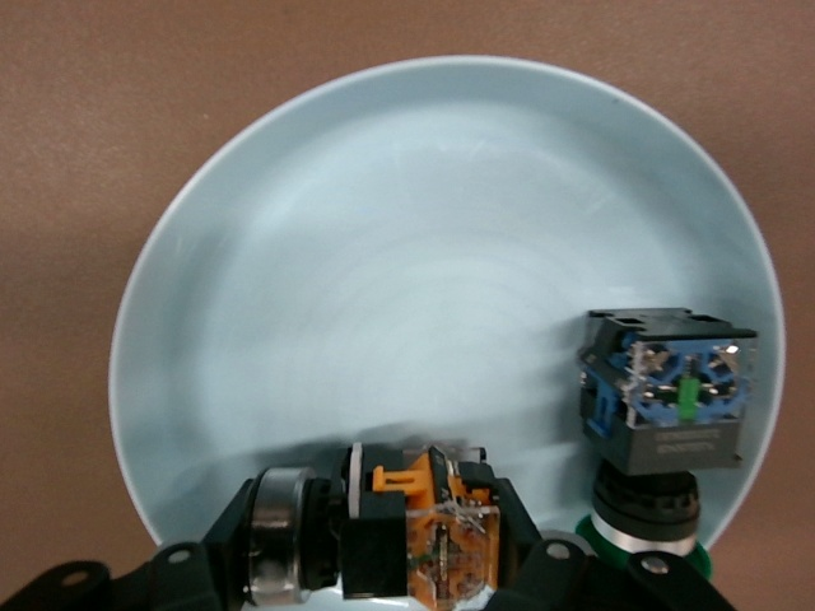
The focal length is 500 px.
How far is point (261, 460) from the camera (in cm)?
15.5
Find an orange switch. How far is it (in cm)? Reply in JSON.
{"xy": [427, 527], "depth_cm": 12.1}
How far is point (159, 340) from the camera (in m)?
0.133
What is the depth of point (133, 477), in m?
0.133
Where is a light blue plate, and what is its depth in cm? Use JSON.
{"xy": [420, 255], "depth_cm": 14.3}
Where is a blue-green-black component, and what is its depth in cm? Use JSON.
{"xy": [669, 396], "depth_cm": 12.9}
